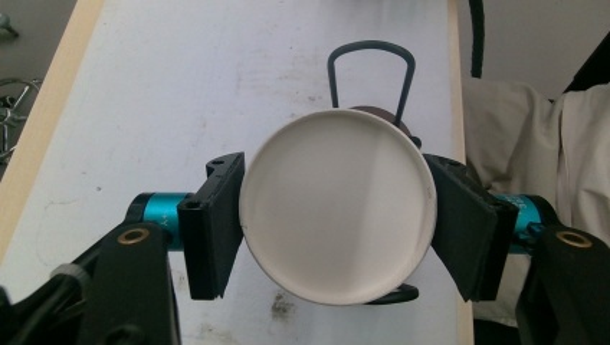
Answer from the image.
- Which of point (430, 78) and point (301, 328) is at the greater distance from the camera?
- Point (430, 78).
- How far is point (289, 28) from where the picture was taken, in inches?
- 16.6 inches.
- depth of point (381, 98)
(in inches)
- 14.6 inches.
- What's the z-distance of point (430, 291) from the camera, in inches?
- 11.6 inches.
